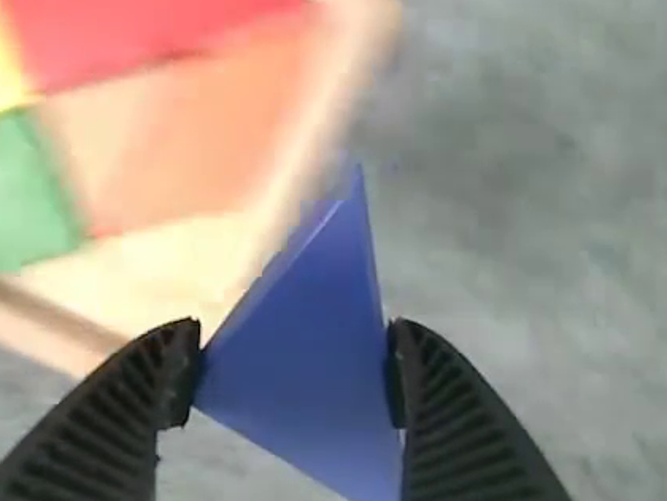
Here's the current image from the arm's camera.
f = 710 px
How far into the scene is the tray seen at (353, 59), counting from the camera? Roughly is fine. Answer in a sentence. Seen from the camera, the tray seen at (353, 59) lies at a depth of 163 mm.
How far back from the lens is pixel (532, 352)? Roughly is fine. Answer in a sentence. Pixel (532, 352) appears at a camera distance of 199 mm.
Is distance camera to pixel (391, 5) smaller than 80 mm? no
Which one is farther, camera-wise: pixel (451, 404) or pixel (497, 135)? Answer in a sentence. Comparing pixel (451, 404) with pixel (497, 135), the object at greater depth is pixel (497, 135).
